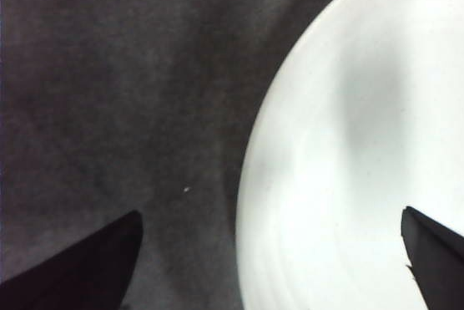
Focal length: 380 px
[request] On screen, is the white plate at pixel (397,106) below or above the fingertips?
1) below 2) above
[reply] 2)
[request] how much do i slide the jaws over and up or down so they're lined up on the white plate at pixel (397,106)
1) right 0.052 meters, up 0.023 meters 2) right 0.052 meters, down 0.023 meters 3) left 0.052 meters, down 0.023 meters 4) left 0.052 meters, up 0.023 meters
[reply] 1)
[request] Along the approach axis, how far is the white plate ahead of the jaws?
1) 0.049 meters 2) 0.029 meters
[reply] 1)
